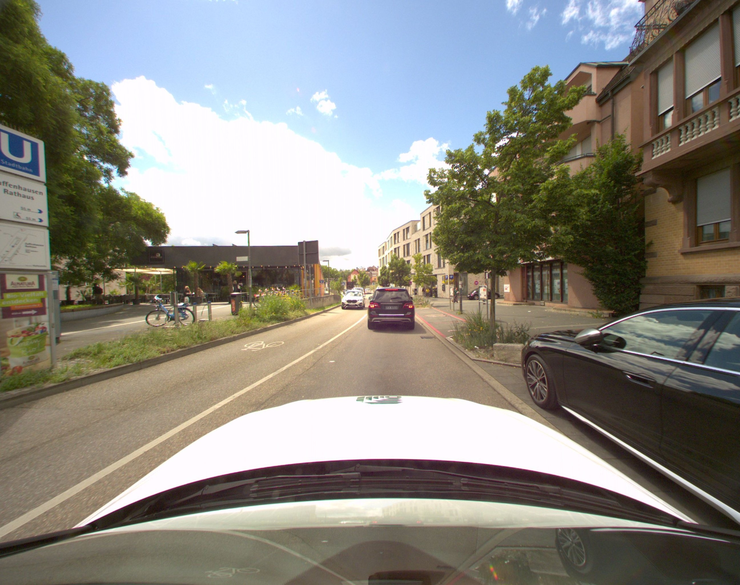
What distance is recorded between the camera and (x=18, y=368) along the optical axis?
443 cm

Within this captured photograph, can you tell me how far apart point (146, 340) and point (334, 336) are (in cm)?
506

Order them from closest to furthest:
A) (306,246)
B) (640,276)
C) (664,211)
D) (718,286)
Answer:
(718,286) < (664,211) < (640,276) < (306,246)

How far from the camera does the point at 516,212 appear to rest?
6420 millimetres

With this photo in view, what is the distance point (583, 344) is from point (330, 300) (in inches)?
972

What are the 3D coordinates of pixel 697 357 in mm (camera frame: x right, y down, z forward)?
(2145, 436, 1845)

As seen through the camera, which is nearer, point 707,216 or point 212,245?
point 707,216

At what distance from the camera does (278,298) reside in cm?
1277

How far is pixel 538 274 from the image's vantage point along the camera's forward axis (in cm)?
1950

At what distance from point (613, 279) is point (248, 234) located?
1535 cm

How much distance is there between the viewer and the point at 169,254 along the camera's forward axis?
69.2ft

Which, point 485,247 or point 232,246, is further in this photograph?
point 232,246

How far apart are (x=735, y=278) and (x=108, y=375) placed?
14.5 metres

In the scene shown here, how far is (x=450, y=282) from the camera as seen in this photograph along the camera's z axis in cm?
3831

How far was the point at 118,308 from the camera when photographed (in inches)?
645

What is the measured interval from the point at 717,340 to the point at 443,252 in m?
5.88

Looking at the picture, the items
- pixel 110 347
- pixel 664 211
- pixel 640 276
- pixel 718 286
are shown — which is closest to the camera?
pixel 110 347

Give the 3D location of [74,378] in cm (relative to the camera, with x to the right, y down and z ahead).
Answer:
(-512, 148, 472)

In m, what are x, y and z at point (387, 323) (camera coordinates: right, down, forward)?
(0.47, 1.24, 10.72)

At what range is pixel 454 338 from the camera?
26.9ft

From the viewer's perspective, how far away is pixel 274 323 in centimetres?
1181

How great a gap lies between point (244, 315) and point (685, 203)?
15649 mm
